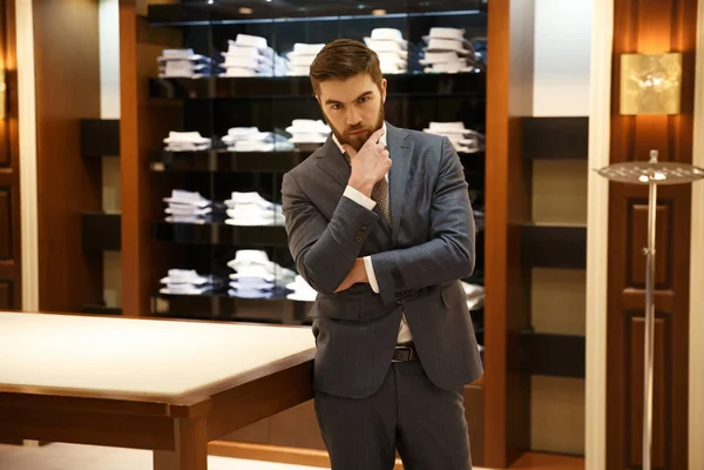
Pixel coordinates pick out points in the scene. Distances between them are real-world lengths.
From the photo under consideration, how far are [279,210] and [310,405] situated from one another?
1058mm

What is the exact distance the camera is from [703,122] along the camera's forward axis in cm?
452

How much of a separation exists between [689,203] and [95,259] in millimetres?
3465

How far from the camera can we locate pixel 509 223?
502 cm

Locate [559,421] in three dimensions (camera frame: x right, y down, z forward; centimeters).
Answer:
(110, 98, 549)

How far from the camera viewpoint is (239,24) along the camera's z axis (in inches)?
222

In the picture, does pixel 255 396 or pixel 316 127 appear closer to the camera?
pixel 255 396

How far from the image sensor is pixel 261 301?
5.61m

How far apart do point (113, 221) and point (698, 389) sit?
3302 mm

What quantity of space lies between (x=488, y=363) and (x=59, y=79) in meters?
2.89

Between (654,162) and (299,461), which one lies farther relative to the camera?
(299,461)

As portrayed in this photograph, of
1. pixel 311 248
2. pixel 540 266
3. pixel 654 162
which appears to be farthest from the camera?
pixel 540 266

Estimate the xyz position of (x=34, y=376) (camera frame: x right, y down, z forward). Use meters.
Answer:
(-0.79, 0.35, 2.60)

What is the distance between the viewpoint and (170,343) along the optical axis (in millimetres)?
3066

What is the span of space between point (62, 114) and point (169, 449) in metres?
3.93

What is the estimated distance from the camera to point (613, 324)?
479cm

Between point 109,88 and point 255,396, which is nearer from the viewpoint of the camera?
point 255,396

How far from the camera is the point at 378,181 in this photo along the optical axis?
260 centimetres

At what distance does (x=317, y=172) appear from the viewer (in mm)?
2670

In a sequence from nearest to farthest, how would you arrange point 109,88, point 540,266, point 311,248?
point 311,248, point 540,266, point 109,88

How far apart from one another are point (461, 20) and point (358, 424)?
3.10 metres

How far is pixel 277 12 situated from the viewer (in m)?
5.47

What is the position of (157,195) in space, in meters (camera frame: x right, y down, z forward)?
(-1.09, -0.22, 5.83)
